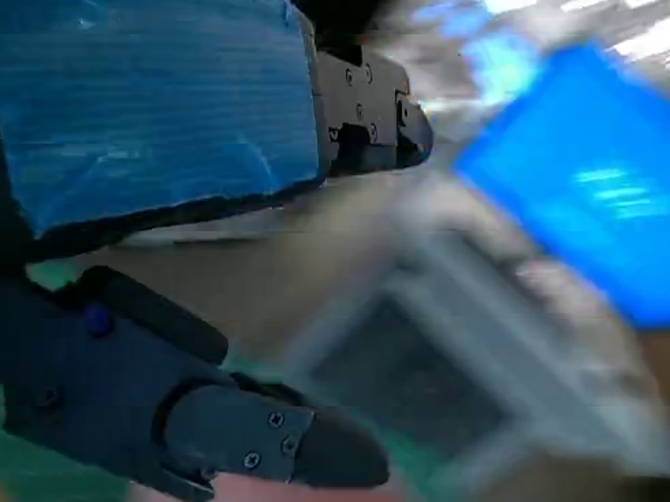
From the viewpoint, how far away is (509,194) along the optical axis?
3.831 ft

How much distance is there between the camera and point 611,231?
1.110 m

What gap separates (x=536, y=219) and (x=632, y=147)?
0.738 feet

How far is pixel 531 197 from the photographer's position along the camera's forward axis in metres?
1.153

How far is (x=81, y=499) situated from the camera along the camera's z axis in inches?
11.56

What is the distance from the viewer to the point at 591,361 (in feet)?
3.520

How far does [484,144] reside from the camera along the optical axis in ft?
3.843

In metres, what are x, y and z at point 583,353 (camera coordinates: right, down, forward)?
(0.501, 0.207, 1.077)

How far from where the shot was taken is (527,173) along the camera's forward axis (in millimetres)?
1148

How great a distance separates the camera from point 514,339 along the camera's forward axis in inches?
40.98

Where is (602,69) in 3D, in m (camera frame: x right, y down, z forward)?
(0.525, -0.357, 1.075)

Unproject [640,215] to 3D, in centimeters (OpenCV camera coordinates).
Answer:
(61.5, -7.1, 108.9)

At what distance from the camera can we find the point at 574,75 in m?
1.091
